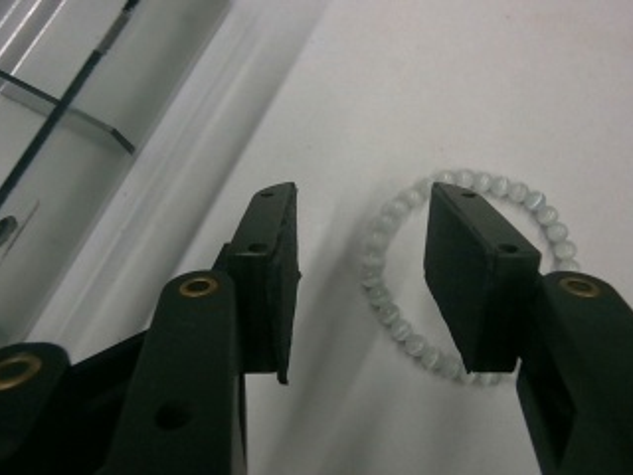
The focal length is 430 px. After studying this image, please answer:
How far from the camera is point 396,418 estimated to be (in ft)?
0.394

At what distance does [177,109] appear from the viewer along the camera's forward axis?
0.434 feet

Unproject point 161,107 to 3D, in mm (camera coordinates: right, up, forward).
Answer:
(-46, 39, 130)

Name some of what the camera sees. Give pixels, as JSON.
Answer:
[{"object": "bead bracelet", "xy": [374, 262]}]

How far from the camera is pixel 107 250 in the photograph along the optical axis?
4.92 inches

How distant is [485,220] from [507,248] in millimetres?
11

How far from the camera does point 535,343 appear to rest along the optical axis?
0.073 m

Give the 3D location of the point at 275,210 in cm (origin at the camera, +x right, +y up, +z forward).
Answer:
(-0.9, 0.6, 9.2)

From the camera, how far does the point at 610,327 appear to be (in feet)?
0.203

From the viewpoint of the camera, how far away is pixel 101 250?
0.125 meters

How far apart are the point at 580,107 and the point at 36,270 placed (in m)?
0.173

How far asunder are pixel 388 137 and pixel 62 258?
0.332 ft

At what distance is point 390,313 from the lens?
0.408ft

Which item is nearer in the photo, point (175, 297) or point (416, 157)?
point (175, 297)

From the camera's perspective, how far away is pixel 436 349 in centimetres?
12.3

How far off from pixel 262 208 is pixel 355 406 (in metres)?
0.064

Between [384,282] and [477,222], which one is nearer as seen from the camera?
[477,222]

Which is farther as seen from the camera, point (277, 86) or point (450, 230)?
point (277, 86)
